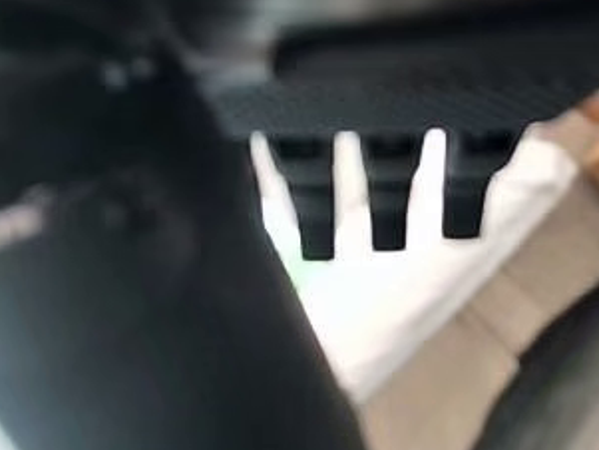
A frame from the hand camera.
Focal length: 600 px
Q1. Report the depth value at the surface at x=247, y=393.
A1. 0.066 metres.

Q2. Report the depth value at the surface at x=476, y=182.
A2. 0.127 metres.

Q3. Report the depth value at the surface at x=462, y=196.
A3. 0.139 metres.

Q4. Report the depth value at the surface at x=225, y=70.
A4. 0.067 metres.

Q5. Report the depth value at the surface at x=227, y=441.
A5. 0.066 metres.

Q6. Report the depth value at the surface at x=92, y=401.
A6. 0.064 metres.

Q7. Now find how far the surface at x=247, y=393 is from the surface at x=476, y=182.
A7. 0.080 metres.

